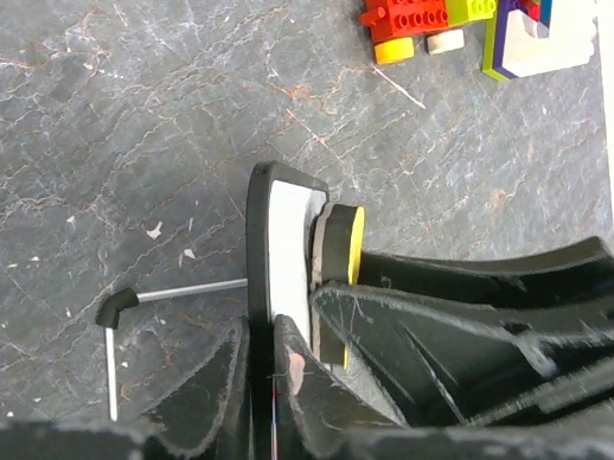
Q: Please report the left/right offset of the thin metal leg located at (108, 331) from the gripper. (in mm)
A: 84 millimetres to the left.
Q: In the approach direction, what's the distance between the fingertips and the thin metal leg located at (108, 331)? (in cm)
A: 6.7 centimetres.
